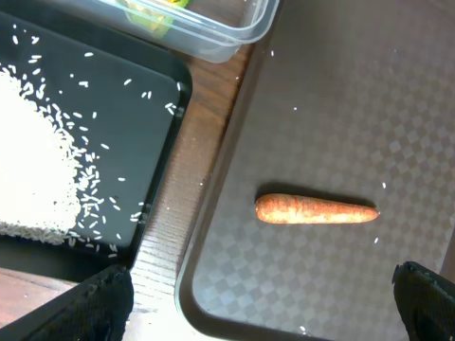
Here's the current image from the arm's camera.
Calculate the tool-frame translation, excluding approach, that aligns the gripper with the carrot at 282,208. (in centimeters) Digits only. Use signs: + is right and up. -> [+2.0, -8.3]
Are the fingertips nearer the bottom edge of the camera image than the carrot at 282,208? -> yes
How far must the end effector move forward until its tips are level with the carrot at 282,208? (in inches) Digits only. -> 6.6
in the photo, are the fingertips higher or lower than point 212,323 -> higher
